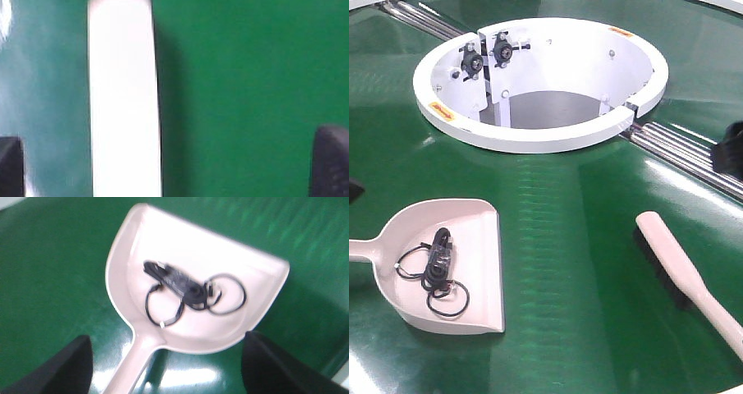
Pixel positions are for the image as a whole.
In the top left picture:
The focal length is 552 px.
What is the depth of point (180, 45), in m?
0.387
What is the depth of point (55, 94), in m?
0.374
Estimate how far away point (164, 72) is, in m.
0.381
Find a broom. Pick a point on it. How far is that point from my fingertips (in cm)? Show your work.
Where the fingertips would meet: pixel (164, 170), depth: about 12.0 cm
Broom: pixel (121, 120), depth: about 31.6 cm
Ahead = object depth - fingertip depth = 31.6 - 12.0 = 19.6 cm
Right of the fingertips: about -2.4 cm
Down from the fingertips: about 2.0 cm
Straight-line distance = sqrt(ahead^2 + right^2 + down^2) = sqrt(19.6^2 + (-2.4)^2 + 2.0^2) = 19.8 cm
